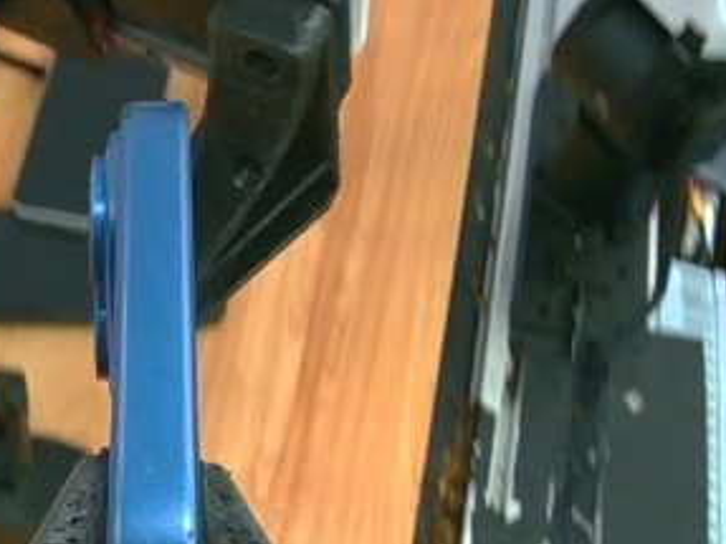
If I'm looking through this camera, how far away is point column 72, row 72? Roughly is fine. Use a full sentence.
The distance from the camera to point column 72, row 72 is 25 in.
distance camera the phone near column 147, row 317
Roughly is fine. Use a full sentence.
From the lens, the phone near column 147, row 317 is about 4 in away.
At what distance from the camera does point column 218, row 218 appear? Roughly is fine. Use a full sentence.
The distance from the camera to point column 218, row 218 is 10 in.
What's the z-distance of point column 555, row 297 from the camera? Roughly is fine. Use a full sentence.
Point column 555, row 297 sits 24 in from the camera.
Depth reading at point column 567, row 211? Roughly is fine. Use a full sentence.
Relative to the camera, point column 567, row 211 sits at a depth of 25 in.
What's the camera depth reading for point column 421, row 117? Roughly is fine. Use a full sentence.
Judging by eye, point column 421, row 117 is 27 in from the camera.
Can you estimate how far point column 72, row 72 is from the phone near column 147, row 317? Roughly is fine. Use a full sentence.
The Euclidean distance from the phone near column 147, row 317 to point column 72, row 72 measures 22 in.
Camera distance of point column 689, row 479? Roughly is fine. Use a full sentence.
Point column 689, row 479 is at a depth of 22 in.
